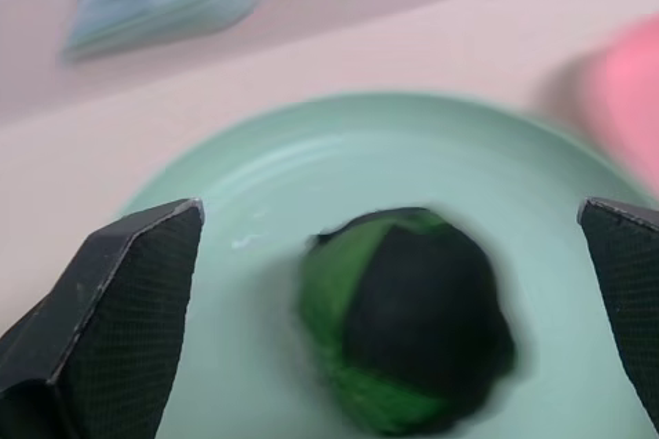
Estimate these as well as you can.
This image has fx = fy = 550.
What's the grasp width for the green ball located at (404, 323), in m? ~0.048m
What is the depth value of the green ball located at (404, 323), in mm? ~128mm
